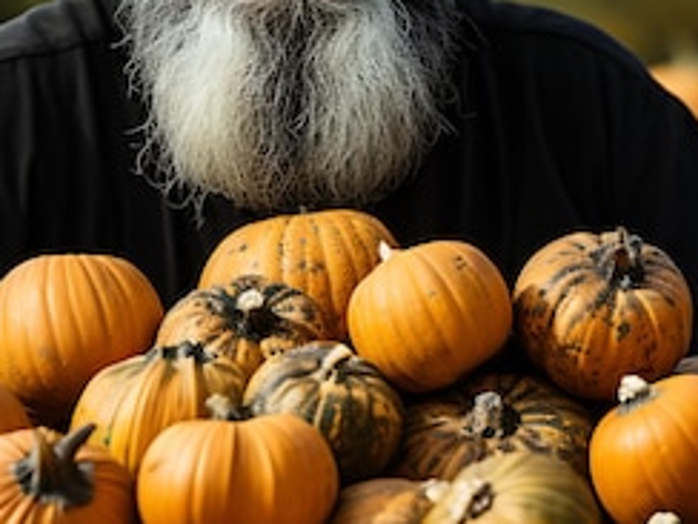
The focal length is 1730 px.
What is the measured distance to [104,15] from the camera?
11.8ft

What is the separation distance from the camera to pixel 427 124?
3381 millimetres

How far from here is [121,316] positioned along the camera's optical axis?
262 cm

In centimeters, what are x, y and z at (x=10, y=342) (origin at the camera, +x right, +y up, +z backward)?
(-51, -12, -263)

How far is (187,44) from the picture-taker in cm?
330

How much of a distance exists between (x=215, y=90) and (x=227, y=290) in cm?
77

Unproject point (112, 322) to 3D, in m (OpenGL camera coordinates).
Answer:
(-0.35, -0.09, -2.60)

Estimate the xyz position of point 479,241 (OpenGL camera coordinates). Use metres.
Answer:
(0.25, 0.04, -3.37)

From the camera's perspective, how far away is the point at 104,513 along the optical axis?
7.32ft

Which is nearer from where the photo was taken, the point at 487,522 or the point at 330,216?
the point at 487,522

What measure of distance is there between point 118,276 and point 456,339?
1.82ft

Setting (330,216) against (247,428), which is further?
(330,216)

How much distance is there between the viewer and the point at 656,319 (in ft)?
8.35

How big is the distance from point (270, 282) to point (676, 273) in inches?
24.7

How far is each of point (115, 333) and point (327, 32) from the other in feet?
3.06

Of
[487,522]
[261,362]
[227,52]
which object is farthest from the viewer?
[227,52]

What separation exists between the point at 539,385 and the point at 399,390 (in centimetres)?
21

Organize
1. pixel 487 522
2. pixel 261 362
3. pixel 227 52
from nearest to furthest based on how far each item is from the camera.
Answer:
pixel 487 522
pixel 261 362
pixel 227 52

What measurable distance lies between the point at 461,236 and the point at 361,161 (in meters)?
0.25

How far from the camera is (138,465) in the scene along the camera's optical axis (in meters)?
2.34

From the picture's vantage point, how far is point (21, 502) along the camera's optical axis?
2.18m

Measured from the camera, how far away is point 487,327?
8.22 feet

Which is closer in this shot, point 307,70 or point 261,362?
point 261,362
